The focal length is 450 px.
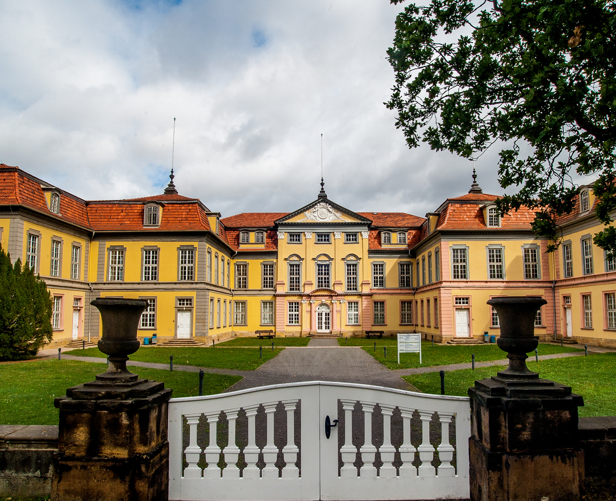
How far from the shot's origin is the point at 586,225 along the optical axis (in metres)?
26.9

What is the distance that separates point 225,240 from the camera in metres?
39.7

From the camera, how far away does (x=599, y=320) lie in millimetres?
25672

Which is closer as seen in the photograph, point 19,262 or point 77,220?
point 19,262

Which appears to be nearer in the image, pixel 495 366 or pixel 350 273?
pixel 495 366

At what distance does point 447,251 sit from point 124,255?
74.0ft

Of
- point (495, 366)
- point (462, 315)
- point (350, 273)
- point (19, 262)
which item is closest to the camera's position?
point (495, 366)

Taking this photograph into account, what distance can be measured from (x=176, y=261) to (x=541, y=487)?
2922 cm

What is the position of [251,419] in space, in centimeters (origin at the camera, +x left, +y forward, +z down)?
(58, 457, 172)

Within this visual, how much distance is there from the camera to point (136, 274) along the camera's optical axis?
31.3m

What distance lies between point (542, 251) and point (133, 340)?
3262cm

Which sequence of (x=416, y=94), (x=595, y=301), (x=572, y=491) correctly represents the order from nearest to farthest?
(x=572, y=491) → (x=416, y=94) → (x=595, y=301)

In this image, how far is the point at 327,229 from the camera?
3953cm

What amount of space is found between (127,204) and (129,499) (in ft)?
100

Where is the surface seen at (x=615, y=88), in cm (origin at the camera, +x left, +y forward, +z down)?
(-416, 606, -219)

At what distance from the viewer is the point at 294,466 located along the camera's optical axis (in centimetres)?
455

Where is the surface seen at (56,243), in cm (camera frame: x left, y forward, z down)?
(1497, 2677, -42)

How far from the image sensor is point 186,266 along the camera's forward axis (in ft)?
102

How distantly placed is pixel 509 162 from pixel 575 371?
10.2 meters

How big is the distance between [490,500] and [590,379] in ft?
38.1

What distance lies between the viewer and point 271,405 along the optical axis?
4.68 metres

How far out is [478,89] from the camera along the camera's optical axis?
7.82 m

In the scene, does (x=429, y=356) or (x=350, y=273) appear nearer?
(x=429, y=356)
